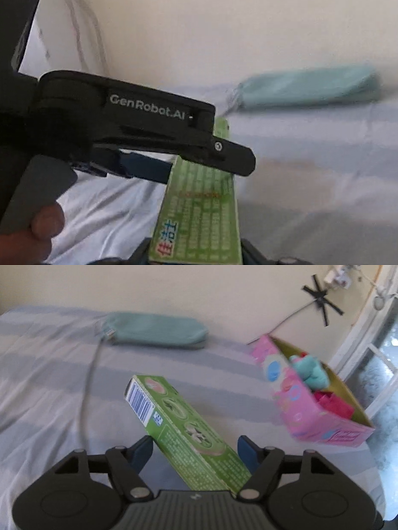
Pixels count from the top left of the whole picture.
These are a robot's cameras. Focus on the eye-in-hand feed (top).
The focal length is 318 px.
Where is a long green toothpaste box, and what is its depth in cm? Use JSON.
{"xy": [200, 220], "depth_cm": 13.1}
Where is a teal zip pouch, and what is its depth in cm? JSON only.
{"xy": [311, 87], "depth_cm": 42.0}
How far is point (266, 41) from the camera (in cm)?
57.1
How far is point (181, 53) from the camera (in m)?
0.70
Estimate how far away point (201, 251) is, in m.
0.11
